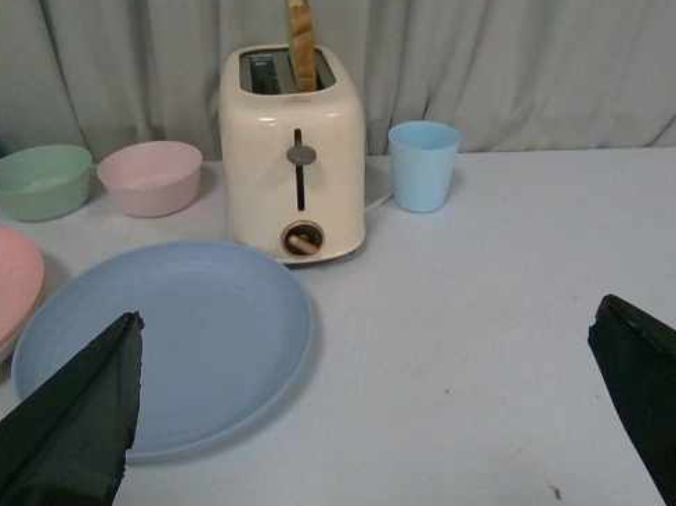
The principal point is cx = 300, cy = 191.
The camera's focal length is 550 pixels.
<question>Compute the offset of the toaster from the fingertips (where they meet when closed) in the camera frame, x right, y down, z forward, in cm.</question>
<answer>(-1.5, -6.2, 36.1)</answer>
